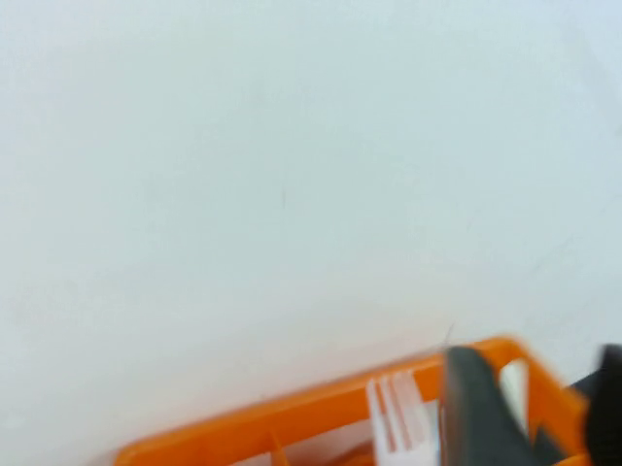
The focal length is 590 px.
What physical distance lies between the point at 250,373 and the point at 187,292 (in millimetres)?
59

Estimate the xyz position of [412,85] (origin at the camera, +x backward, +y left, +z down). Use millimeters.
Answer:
(-238, -43, -63)

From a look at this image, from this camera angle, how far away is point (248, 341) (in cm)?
26.0

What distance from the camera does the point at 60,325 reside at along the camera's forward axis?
213 mm

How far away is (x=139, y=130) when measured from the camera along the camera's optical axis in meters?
0.19

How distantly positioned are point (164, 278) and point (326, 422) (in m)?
0.12

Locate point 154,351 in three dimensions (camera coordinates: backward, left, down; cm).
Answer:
(-23.8, 6.2, 4.5)

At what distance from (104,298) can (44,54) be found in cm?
8.8

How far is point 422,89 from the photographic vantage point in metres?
0.24

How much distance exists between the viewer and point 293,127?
22.0cm

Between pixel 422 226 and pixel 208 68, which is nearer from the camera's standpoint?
pixel 208 68

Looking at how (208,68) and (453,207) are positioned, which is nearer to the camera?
(208,68)

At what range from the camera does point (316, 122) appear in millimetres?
224

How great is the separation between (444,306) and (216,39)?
0.631ft

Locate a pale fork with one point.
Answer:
[393,420]

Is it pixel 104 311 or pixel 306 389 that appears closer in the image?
pixel 104 311

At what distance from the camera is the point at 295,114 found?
0.22 m

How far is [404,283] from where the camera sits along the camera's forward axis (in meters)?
0.29
